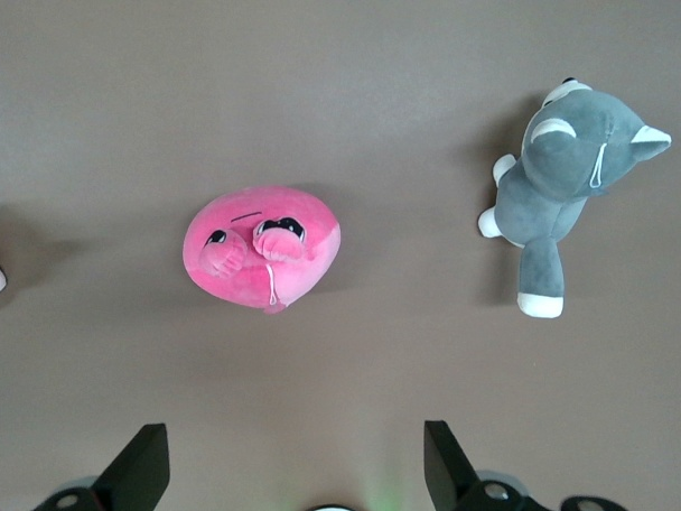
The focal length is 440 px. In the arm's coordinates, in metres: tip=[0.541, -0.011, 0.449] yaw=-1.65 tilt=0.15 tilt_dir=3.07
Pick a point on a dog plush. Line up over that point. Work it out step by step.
Dog plush: pixel (563, 185)
Going straight down, the gripper lands at: (311, 248)
Offset right in the picture ≈ 0.275 m
Offset up in the picture ≈ 0.065 m
Picture right, in the arm's axes = (cos(yaw), sin(yaw)) = (cos(-1.65), sin(-1.65)) = (-0.079, -0.997)
Picture up, in the arm's axes = (-sin(yaw), cos(yaw)) = (0.997, -0.079)
Move = offset right × picture right + offset up × picture up = 0.275 × (-0.079, -0.997) + 0.065 × (0.997, -0.079) = (0.043, -0.279) m
Goal = tip + move = (0.541, -0.011) + (0.043, -0.279) = (0.584, -0.290) m
Distance to move = √(0.043² + (-0.279)²) = 0.282 m
Lined up to begin with (within 0.02 m)? 0.282 ≥ 0.02, so no
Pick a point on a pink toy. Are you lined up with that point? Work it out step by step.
Pink toy: pixel (262, 247)
Going straight down, the gripper lands at: (311, 248)
Offset right in the picture ≈ -0.046 m
Offset up in the picture ≈ 0.013 m
Picture right, in the arm's axes = (cos(yaw), sin(yaw)) = (cos(-1.65), sin(-1.65)) = (-0.079, -0.997)
Picture up, in the arm's axes = (-sin(yaw), cos(yaw)) = (0.997, -0.079)
Move = offset right × picture right + offset up × picture up = -0.046 × (-0.079, -0.997) + 0.013 × (0.997, -0.079) = (0.017, 0.045) m
Goal = tip + move = (0.541, -0.011) + (0.017, 0.045) = (0.558, 0.034) m
Distance to move = √(0.017² + 0.045²) = 0.048 m
Lined up (within 0.02 m)? 0.048 ≥ 0.02, so no
